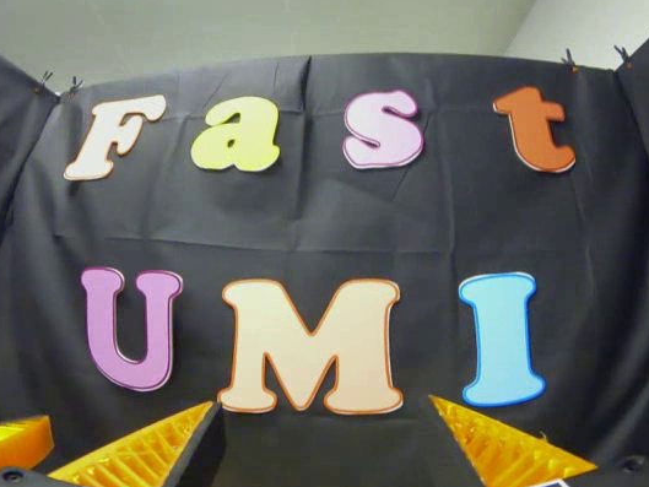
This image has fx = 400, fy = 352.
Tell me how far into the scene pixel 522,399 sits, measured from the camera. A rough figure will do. About 674 mm from the camera.
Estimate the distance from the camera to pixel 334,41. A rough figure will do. Its depth is about 2367 mm.
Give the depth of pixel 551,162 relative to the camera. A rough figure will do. Approximately 845 mm.
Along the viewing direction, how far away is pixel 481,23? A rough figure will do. Its depth is about 2033 mm.
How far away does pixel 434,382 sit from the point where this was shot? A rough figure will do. Estimated at 718 mm.
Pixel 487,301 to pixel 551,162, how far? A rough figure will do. Best guess: 434 mm.
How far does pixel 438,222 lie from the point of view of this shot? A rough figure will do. Roughly 842 mm from the viewpoint.
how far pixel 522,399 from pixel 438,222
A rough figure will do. approx 471 mm
